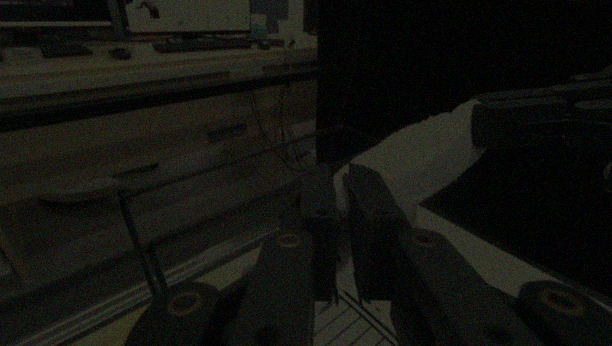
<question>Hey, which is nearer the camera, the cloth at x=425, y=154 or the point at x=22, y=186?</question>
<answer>The cloth at x=425, y=154.</answer>
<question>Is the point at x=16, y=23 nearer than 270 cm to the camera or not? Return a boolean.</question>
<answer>True</answer>
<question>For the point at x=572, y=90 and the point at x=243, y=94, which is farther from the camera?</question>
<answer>The point at x=243, y=94.</answer>
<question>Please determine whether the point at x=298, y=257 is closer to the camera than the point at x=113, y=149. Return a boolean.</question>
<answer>True</answer>
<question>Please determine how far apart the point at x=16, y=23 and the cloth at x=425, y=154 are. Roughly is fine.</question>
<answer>164 cm.</answer>
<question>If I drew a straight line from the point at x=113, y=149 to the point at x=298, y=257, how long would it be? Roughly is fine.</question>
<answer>138 cm.</answer>
